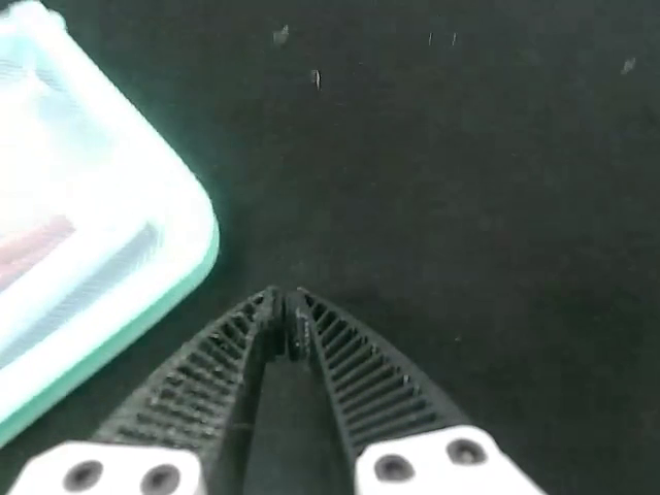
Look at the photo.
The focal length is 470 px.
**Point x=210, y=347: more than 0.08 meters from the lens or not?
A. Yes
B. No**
A.

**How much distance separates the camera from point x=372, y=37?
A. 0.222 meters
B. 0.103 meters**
A.

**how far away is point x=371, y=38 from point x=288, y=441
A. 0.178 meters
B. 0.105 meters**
A.

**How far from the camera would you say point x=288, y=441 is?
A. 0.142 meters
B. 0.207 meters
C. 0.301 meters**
A.

